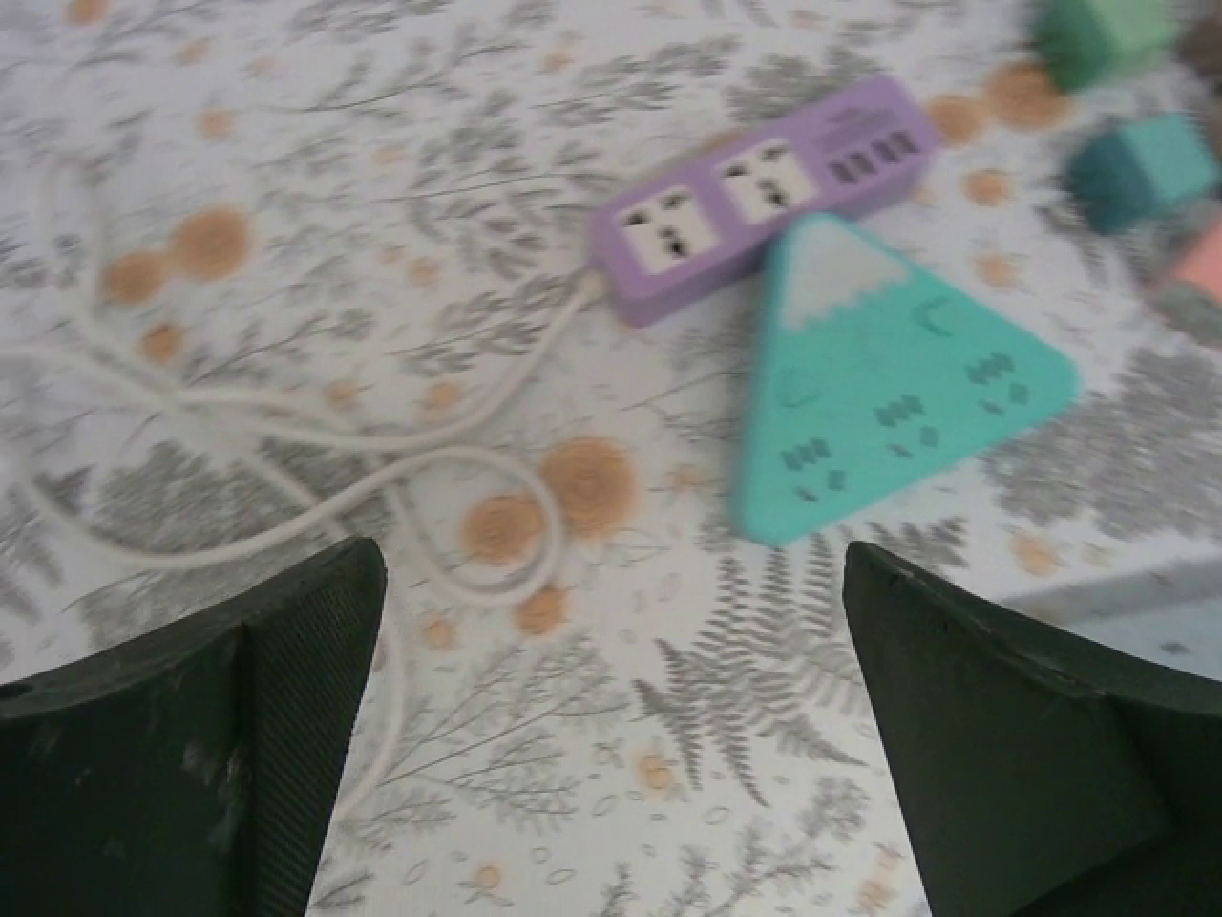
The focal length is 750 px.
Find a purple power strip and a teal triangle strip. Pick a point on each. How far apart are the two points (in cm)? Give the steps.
Purple power strip: pixel (762, 190), depth ≈ 32.6 cm
Teal triangle strip: pixel (869, 390), depth ≈ 29.9 cm
Difference across the image ≈ 9.8 cm
Depth difference = 32.6 - 29.9 = 2.7 cm
Total distance = √(difference across the image² + depth difference²) = √(9.8² + 2.7²) = 10.2 cm
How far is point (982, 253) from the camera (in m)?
0.349
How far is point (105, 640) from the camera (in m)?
0.326
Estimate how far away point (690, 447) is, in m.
0.334
